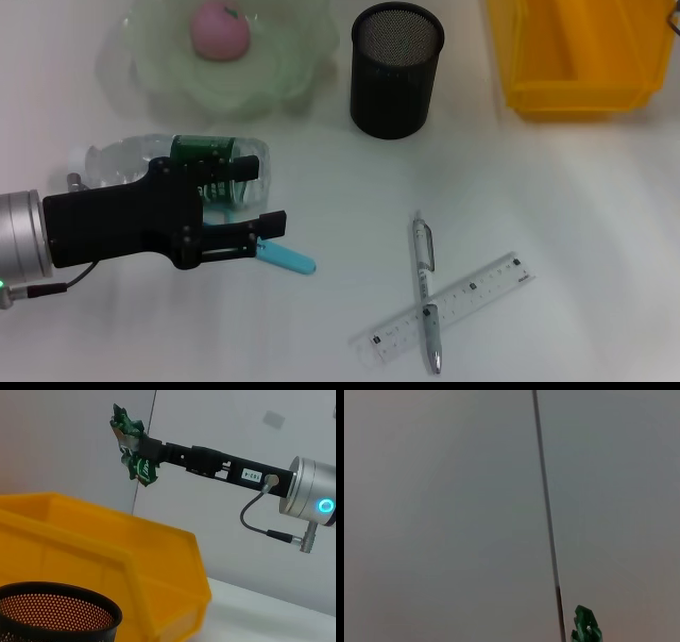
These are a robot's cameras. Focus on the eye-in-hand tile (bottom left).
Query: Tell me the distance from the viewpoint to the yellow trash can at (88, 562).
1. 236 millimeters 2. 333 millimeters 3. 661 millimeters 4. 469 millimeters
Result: 4. 469 millimeters
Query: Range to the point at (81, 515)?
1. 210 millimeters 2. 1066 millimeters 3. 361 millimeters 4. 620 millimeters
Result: 4. 620 millimeters
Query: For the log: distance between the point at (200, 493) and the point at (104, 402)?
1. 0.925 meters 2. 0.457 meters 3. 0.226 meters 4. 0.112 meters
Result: 3. 0.226 meters
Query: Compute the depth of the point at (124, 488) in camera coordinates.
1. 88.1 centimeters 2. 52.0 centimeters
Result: 1. 88.1 centimeters
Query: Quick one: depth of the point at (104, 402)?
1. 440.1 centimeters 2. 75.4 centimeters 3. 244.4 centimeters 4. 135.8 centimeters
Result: 2. 75.4 centimeters
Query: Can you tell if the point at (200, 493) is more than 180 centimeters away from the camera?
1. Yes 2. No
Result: 2. No
